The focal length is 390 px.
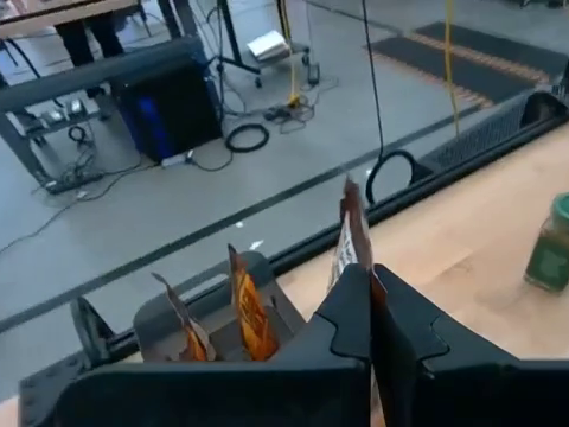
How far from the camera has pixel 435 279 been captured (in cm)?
43.0

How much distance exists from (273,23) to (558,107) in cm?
345.4

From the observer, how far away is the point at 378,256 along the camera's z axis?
18.58 inches

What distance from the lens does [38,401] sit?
1.287 ft

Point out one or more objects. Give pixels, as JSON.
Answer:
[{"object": "sachet", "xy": [350, 242]}]

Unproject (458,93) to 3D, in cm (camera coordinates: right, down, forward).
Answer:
(113.6, -78.8, 240.4)

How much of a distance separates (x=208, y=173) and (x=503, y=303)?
1.97 metres

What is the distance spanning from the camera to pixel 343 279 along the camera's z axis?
0.297 feet

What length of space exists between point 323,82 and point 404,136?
0.98m

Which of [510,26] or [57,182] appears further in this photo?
[510,26]

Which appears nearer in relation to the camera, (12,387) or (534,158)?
(534,158)

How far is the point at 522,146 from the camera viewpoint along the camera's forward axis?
1.915 ft

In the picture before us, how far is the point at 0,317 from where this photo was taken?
67.01 inches

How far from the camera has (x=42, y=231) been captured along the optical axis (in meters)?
2.10

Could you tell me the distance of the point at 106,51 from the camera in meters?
2.45

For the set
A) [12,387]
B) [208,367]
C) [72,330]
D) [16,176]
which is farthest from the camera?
[16,176]

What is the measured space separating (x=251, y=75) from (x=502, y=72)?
6.148 feet

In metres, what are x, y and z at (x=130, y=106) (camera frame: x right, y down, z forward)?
(-0.831, -0.588, 2.196)
